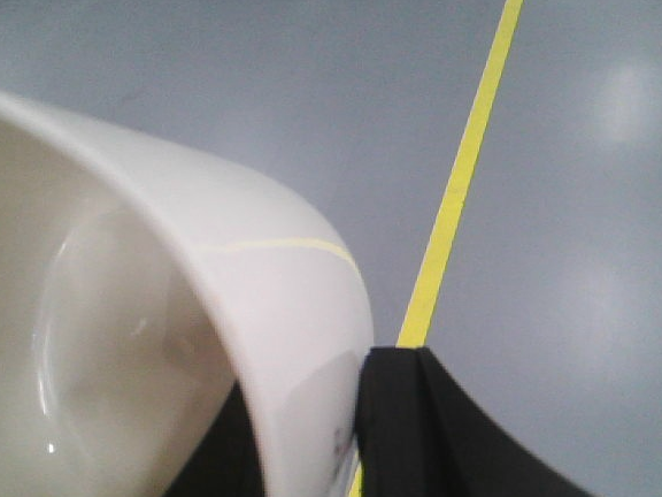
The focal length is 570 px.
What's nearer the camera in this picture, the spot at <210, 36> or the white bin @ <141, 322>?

the white bin @ <141, 322>

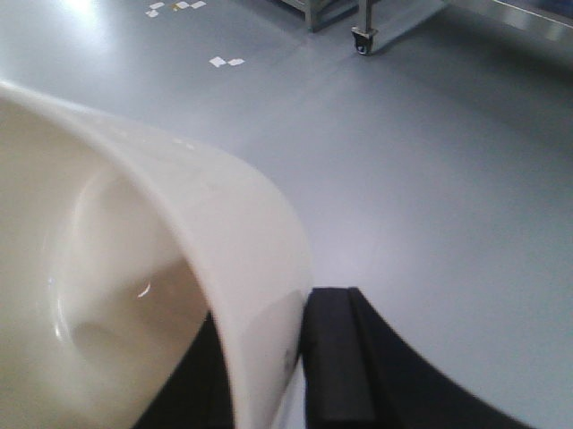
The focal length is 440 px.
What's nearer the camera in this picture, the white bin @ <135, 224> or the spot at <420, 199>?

the white bin @ <135, 224>

